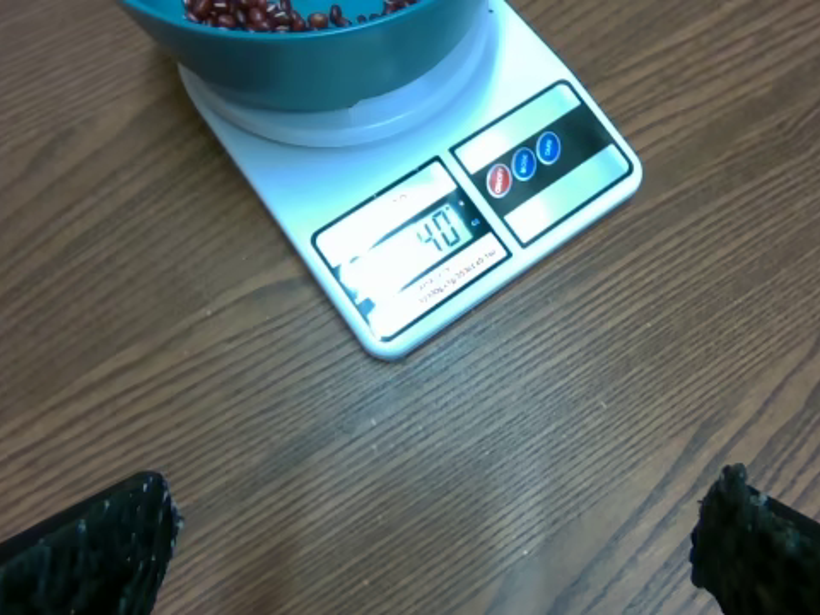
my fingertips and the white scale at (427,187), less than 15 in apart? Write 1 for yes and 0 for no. 1
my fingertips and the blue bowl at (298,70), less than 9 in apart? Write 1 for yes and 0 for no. 1
